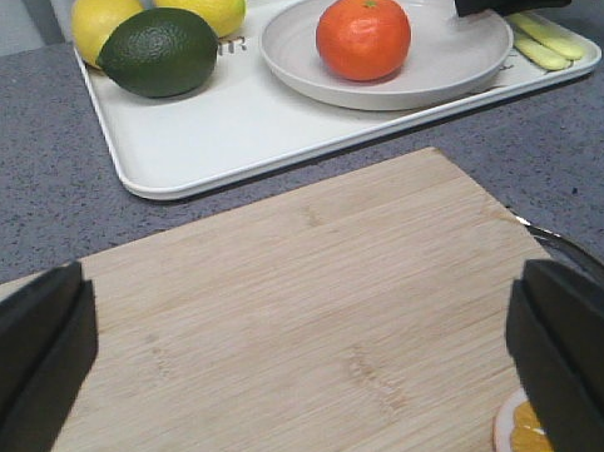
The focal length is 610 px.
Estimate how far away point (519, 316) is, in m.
0.098
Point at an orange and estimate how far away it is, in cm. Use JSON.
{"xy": [365, 29], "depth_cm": 43.9}
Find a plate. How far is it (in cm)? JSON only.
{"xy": [456, 54], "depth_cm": 50.9}
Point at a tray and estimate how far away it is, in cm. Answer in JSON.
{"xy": [247, 127], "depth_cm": 43.6}
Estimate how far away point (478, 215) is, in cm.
32.9
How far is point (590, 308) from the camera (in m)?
0.080
